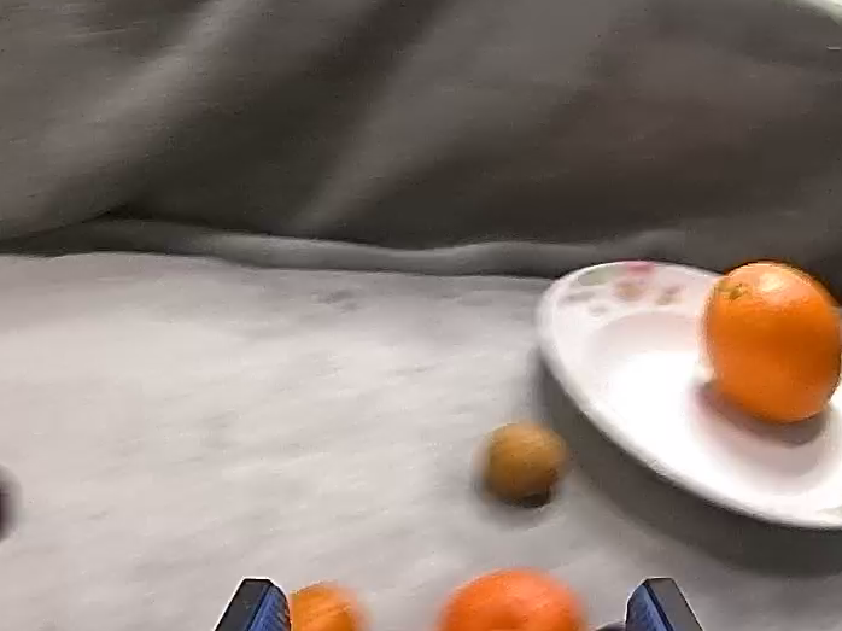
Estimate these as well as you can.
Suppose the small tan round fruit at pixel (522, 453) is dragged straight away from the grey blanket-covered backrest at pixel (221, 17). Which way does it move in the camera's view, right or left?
right
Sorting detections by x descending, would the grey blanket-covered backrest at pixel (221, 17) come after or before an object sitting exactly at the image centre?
after
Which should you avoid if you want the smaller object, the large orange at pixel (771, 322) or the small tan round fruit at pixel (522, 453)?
the large orange
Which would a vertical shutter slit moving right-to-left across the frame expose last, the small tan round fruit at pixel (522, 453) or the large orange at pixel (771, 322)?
the small tan round fruit
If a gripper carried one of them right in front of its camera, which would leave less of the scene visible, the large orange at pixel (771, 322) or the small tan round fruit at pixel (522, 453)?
the large orange
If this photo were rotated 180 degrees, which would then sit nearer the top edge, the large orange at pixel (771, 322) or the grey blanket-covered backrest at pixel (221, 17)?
the large orange
